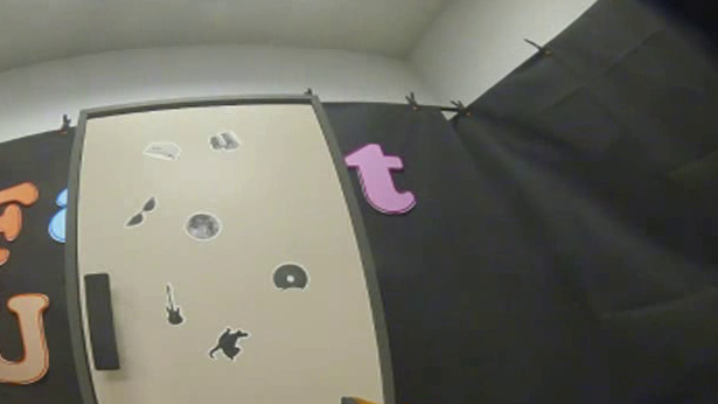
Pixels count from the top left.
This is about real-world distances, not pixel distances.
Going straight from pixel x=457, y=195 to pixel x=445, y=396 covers 73 centimetres.
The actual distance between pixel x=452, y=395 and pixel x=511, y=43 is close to 229 centimetres.
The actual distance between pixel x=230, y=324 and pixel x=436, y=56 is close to 298 centimetres.
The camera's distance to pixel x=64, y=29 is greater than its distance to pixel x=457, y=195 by 29 centimetres.
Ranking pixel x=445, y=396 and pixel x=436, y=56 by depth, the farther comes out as pixel x=436, y=56.
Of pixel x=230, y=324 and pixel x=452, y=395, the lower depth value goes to pixel x=230, y=324.
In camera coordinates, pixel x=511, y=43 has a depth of 214 centimetres.
